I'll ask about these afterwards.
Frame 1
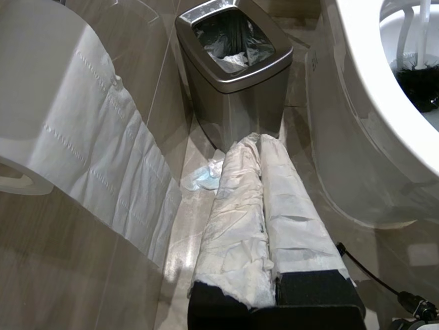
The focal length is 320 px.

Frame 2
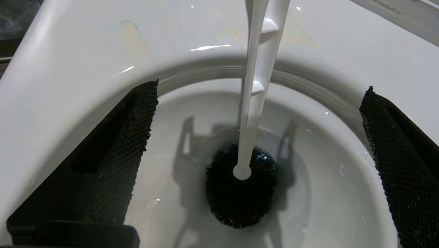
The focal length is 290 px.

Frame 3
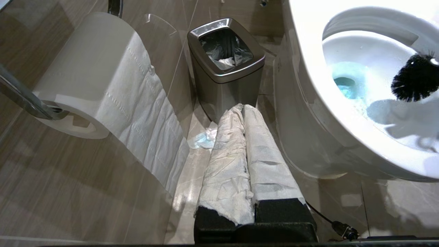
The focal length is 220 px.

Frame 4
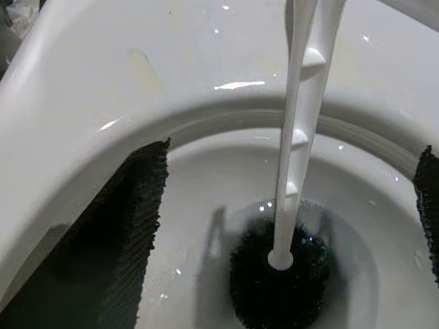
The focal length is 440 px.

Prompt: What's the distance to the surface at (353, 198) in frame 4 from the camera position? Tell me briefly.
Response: Estimated at 312 mm.

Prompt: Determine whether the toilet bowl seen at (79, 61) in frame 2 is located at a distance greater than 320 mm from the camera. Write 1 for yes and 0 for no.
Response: 0

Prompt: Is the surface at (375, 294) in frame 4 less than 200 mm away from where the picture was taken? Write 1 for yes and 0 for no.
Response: 0

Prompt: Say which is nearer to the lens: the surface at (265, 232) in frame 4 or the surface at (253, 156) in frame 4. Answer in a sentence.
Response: That's the surface at (253, 156) in frame 4.

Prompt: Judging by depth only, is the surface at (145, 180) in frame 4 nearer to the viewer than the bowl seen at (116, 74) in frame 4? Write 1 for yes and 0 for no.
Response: 1

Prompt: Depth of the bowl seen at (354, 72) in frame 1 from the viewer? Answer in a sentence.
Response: I'd estimate 429 mm.

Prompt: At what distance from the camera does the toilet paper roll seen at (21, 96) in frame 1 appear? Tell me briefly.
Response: 171 mm or so.

